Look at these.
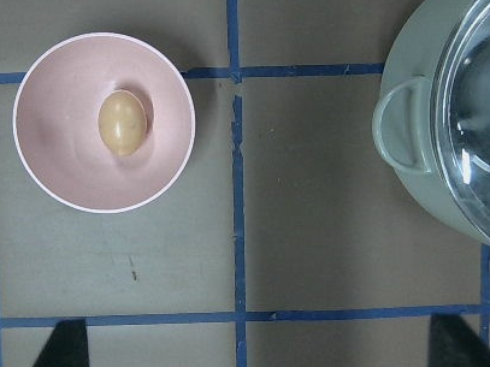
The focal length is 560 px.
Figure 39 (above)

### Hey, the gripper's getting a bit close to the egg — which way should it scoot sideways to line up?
left

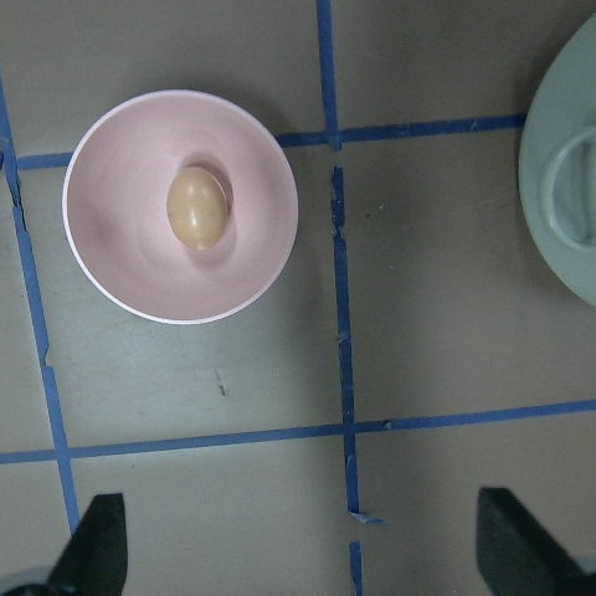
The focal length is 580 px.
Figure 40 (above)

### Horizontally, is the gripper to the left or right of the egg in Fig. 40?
right

